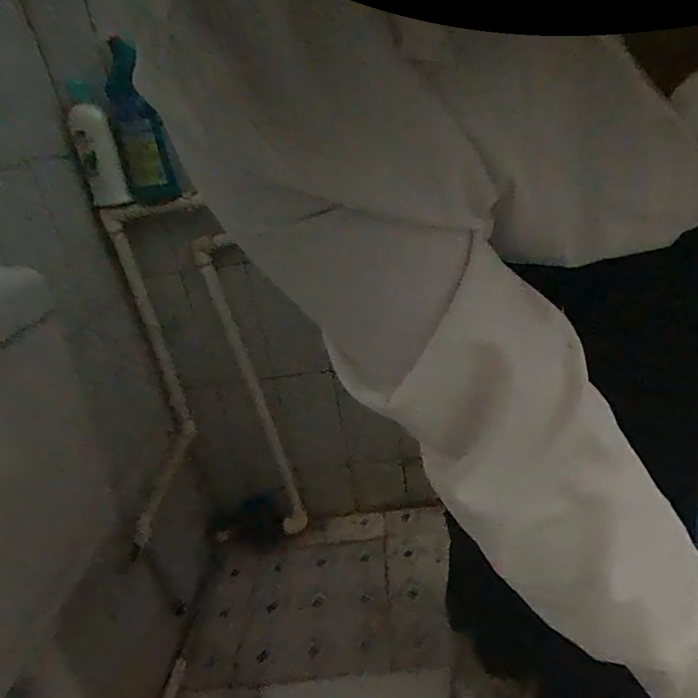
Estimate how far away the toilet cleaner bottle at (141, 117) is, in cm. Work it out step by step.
Endpoints: (111, 36), (159, 204)
Physical size ≈ 28.9 cm
Apparent size = √((159 − 111)² + (204 − 36)²) = 175 px
Focal length ≈ 500 px
Distance = focal length × physical size ÷ apparent size = 500 × 28.9 ÷ 175 = 82.6 cm
